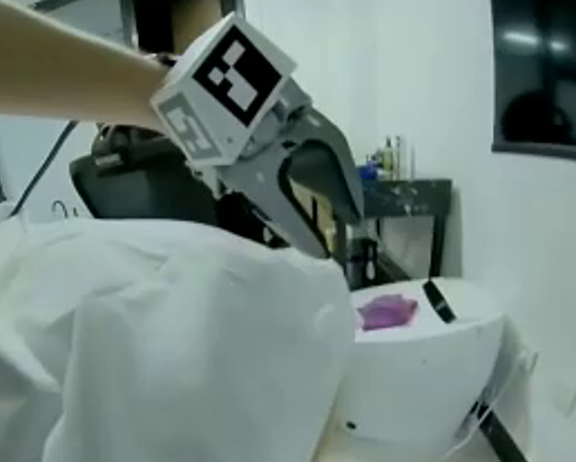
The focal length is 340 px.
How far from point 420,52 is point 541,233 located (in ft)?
3.533

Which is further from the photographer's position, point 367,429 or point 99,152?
point 367,429

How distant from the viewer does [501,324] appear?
35.44 inches

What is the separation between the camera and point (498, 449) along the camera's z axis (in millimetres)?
884

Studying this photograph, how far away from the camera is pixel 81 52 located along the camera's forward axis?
9.80 inches

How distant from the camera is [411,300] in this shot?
1042 millimetres

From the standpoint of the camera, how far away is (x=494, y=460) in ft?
2.836

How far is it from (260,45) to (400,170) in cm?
173.4

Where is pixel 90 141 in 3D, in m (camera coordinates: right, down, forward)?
(-1.701, -0.853, 2.801)

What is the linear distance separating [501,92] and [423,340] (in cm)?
69.0

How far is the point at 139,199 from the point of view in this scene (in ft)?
3.148

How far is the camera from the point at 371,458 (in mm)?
963

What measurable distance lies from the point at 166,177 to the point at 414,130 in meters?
1.295

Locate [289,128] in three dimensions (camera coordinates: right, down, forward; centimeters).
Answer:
(0.1, -8.3, 27.9)

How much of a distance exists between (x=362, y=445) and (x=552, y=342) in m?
0.722

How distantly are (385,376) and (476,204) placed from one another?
0.715 metres

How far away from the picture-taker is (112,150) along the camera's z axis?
83.7cm

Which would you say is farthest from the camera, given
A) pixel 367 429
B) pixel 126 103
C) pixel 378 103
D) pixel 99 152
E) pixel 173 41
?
pixel 173 41

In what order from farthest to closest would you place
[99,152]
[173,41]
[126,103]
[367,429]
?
[173,41] → [367,429] → [99,152] → [126,103]

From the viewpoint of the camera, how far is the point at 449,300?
40.11 inches

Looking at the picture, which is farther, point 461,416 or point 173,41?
point 173,41

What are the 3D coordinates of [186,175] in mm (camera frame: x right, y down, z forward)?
(-257, -148, 870)
